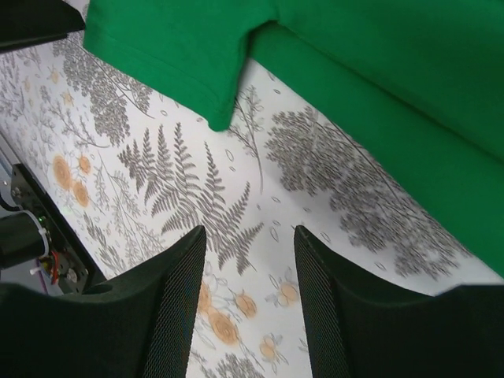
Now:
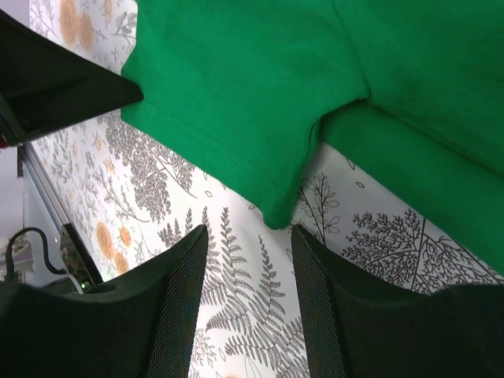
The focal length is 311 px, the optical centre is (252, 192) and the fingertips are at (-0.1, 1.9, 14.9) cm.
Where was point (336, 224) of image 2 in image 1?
[261, 124]
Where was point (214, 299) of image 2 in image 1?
[168, 205]
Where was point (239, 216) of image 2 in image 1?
[189, 127]
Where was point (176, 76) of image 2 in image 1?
[136, 10]
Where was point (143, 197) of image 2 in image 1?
[103, 124]
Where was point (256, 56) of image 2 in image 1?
out of view
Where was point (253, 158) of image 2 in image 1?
[200, 77]
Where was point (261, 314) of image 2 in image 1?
[207, 208]
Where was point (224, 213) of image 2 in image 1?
[177, 127]
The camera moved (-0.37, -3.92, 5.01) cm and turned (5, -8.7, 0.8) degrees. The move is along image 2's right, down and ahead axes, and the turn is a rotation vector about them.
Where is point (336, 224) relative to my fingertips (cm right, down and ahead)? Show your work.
Same point in image 1: (261, 124)
Lens distortion: small
Corrected for the turn = (261, 124) rotated by (-5, 8.7, -0.8) degrees = (308, 151)
Disparity in y = 151 - 224 = -73 px
Pixels from centre = 151 - 192 = -41 px
Depth = (focal length * move down - pixels from centre * move ahead) / disparity = (311 * (-3.92) - (-41) * 5.01) / (-73) = (-1219.12 - (-205.41)) / (-73) = -1013.71 / (-73) = 13.9 cm
Right of the camera = (x - centre x) * depth / focal length = (336 - 252) * 13.9 / 311 = 3.8 cm
Down from the camera = (y - centre y) * depth / focal length = (224 - 192) * 13.9 / 311 = 1.4 cm
From the fingertips = (right, down, depth) - fingertips = (3.8, 1.4, 13.9) - (-0.1, 1.9, 14.9) = (3.9, -0.5, -1.0) cm
Would closing now pinch that exact spot? maybe
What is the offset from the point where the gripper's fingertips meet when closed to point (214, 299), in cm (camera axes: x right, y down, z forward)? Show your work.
Same point in image 1: (168, 205)
Lens distortion: small
Corrected for the turn = (168, 205) rotated by (-5, 8.7, -0.8) degrees = (217, 232)
Disparity in y = 232 - 299 = -67 px
Pixels from centre = 232 - 192 = 40 px
Depth = (focal length * move down - pixels from centre * move ahead) / disparity = (311 * (-3.92) - 40 * 5.01) / (-67) = (-1219.12 - 200.4) / (-67) = -1419.52 / (-67) = 21.2 cm
Right of the camera = (x - centre x) * depth / focal length = (214 - 252) * 21.2 / 311 = -2.6 cm
Down from the camera = (y - centre y) * depth / focal length = (299 - 192) * 21.2 / 311 = 7.3 cm
From the fingertips = (right, down, depth) - fingertips = (-2.6, 7.3, 21.2) - (-0.1, 1.9, 14.9) = (-2.5, 5.4, 6.3) cm
Would closing now pinch that exact spot? no
